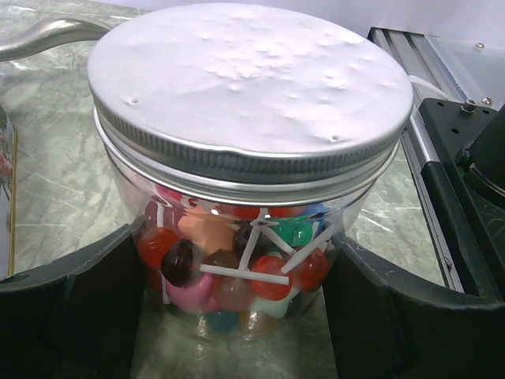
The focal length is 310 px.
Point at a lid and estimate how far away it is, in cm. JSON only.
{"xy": [239, 94], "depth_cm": 6.7}
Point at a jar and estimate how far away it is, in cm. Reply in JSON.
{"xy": [249, 121], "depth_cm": 6.0}
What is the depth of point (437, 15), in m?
0.394
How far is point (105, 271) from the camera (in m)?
0.090
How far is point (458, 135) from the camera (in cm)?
23.6
